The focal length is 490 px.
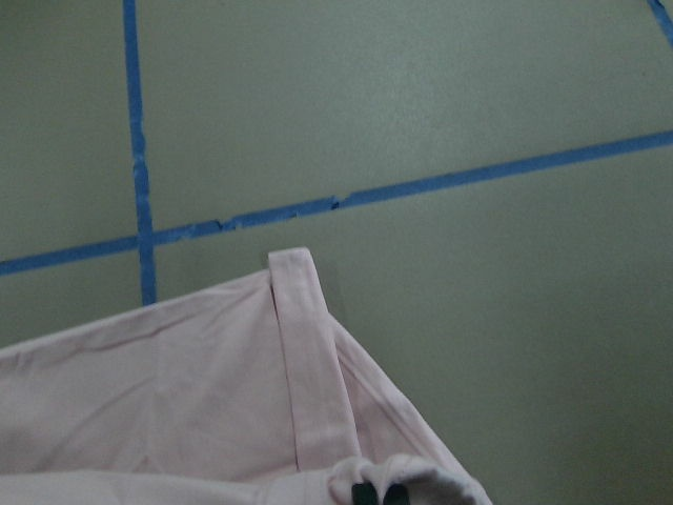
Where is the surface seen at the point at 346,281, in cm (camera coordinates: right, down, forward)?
(0.5, 1.8, 29.1)

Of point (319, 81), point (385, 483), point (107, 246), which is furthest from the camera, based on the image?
point (319, 81)

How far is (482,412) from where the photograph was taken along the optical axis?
0.871 ft

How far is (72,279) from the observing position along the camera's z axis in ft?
0.969

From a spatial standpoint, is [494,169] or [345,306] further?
[494,169]

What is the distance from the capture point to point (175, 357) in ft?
0.913

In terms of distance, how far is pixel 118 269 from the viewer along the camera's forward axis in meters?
0.297

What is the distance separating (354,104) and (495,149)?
0.326ft

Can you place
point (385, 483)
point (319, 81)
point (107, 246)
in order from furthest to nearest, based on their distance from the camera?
point (319, 81)
point (107, 246)
point (385, 483)

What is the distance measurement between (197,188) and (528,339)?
0.222 m

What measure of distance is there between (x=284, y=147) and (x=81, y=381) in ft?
0.610

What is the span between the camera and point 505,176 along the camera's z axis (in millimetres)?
314

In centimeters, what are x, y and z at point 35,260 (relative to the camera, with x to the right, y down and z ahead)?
(-18.7, 0.6, 30.0)

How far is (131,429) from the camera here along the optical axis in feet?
0.872

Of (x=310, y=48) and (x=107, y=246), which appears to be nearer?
(x=107, y=246)

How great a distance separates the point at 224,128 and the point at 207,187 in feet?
0.148

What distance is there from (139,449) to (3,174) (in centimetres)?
20.4

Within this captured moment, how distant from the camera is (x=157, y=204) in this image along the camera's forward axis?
0.311 metres

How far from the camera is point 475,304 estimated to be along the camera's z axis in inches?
11.23

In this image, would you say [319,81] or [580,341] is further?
[319,81]

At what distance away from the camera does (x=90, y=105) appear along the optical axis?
0.339 metres

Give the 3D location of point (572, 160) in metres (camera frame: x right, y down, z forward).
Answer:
(0.153, -0.059, 0.317)

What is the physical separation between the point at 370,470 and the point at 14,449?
0.199 metres
